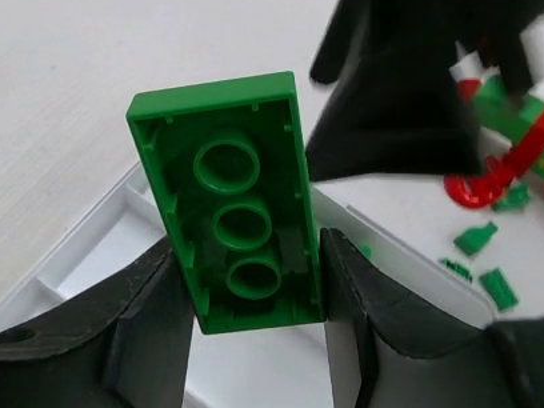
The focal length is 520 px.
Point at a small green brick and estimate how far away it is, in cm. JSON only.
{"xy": [494, 283], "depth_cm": 41.0}
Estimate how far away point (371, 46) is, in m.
0.173
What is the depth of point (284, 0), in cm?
52.4
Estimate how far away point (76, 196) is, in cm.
38.1
